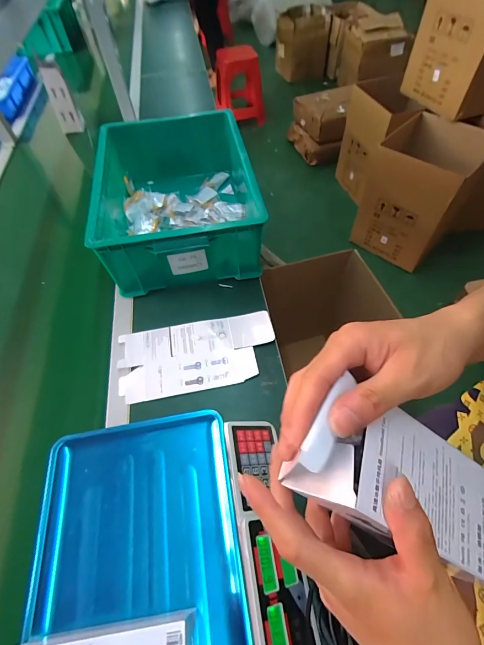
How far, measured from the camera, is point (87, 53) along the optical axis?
1999 millimetres

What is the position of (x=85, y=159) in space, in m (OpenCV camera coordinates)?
(-0.662, -0.693, 1.350)

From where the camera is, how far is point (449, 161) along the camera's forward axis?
4.619ft

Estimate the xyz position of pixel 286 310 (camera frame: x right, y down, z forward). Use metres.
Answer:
(0.193, -0.051, 1.371)

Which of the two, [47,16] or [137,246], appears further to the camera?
[47,16]

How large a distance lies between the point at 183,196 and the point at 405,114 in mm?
1386

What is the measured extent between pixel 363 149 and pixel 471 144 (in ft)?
1.944

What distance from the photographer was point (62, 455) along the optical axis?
17.59 inches

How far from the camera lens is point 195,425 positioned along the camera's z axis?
0.460 metres

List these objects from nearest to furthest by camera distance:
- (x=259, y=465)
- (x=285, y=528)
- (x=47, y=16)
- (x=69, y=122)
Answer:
(x=285, y=528), (x=259, y=465), (x=69, y=122), (x=47, y=16)

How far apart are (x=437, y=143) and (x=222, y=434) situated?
5.606ft

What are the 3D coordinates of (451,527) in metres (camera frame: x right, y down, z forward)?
(0.131, 0.128, 0.200)

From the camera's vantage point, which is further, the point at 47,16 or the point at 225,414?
the point at 47,16

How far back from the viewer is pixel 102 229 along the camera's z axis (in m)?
0.811

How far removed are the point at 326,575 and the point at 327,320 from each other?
4.296 ft

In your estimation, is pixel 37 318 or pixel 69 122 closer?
pixel 69 122

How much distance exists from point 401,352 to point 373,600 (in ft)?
0.442

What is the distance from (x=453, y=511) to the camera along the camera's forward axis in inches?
8.12

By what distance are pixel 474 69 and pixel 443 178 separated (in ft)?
1.823

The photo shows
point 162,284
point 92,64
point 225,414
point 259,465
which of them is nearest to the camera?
point 259,465

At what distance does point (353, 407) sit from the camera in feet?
0.601

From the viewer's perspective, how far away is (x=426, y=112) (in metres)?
1.581

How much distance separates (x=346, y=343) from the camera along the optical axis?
0.664 feet
